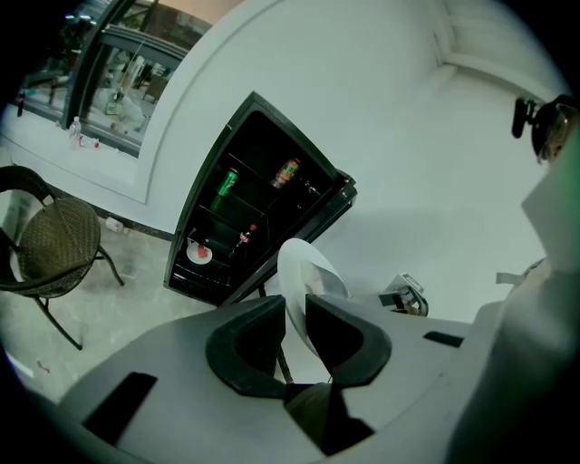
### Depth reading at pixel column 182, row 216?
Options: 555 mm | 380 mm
380 mm

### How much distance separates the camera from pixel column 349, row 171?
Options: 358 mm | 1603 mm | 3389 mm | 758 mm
758 mm

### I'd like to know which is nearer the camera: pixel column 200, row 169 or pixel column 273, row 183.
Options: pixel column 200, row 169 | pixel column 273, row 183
pixel column 200, row 169

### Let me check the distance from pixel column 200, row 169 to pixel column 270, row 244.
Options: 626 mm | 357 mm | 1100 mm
357 mm

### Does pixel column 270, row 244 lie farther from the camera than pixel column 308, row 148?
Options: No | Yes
Yes

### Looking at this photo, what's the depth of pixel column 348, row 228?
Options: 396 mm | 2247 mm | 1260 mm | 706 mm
706 mm

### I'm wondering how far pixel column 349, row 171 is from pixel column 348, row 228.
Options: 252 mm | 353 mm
353 mm

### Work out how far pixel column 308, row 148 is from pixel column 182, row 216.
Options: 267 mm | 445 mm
445 mm

